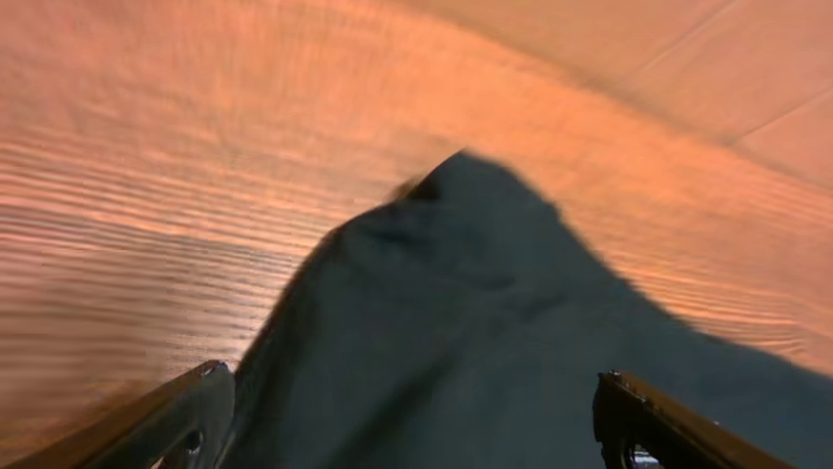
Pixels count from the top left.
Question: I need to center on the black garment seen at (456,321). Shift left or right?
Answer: To center on the black garment seen at (456,321), the arm must translate right.

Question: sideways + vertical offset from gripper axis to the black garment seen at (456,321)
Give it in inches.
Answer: To line the gripper up with the black garment seen at (456,321) in its own frame, it should move 0.7 inches right and 1.7 inches down.

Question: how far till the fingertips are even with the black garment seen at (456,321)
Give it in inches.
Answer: The fingertips would draw level with the black garment seen at (456,321) after a forward move of 3.1 inches.

